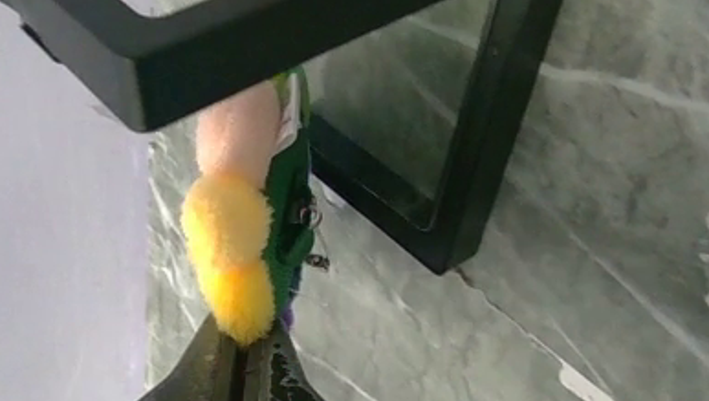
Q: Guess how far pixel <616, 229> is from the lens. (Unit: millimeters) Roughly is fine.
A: 138
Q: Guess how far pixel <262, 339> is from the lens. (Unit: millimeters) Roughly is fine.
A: 123
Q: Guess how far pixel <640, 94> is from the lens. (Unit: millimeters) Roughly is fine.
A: 129
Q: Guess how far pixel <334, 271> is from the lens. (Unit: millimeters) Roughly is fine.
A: 205
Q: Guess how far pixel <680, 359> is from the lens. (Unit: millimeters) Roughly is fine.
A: 135
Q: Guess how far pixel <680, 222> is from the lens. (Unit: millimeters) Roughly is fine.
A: 129
